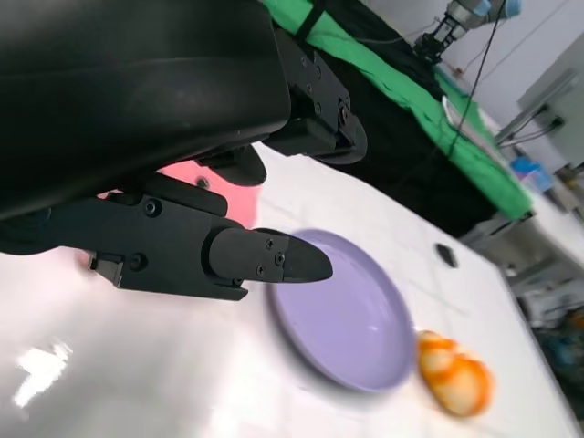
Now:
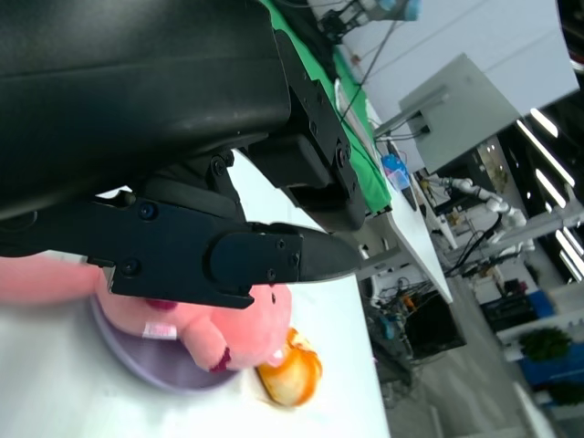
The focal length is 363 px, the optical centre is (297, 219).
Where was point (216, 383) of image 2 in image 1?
[390, 385]
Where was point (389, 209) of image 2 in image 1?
[532, 214]
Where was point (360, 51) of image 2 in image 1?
[462, 63]
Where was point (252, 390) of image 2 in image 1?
[422, 398]
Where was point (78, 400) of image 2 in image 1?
[283, 392]
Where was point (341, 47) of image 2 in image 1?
[441, 65]
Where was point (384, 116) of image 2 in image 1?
[503, 120]
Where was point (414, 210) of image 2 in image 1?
[565, 212]
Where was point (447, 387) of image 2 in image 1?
out of view
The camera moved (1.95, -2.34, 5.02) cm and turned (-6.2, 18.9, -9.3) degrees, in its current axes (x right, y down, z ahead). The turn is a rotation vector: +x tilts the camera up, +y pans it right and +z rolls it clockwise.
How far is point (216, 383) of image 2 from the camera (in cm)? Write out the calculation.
Match in image 1: (390, 385)
Lens distortion: small
With the camera's turn undone = (390, 385) rotated by (6.2, -18.9, 9.3) degrees = (244, 340)
Disparity in y = 340 - 383 = -43 px
Pixels from centre = 340 - 219 = 121 px
Depth = (focal length * move down - pixels from centre * move ahead) / disparity = (363 * (-2.34) - 121 * 5.02) / (-43) = (-849.42 - 607.42) / (-43) = -1456.84 / (-43) = 33.9 cm
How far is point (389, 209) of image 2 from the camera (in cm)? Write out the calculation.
Match in image 1: (532, 214)
Lens distortion: small
With the camera's turn undone = (532, 214) rotated by (6.2, -18.9, 9.3) degrees = (389, 202)
Disparity in y = 202 - 209 = -7 px, too small to triangulate
Depth: about 117.6 cm
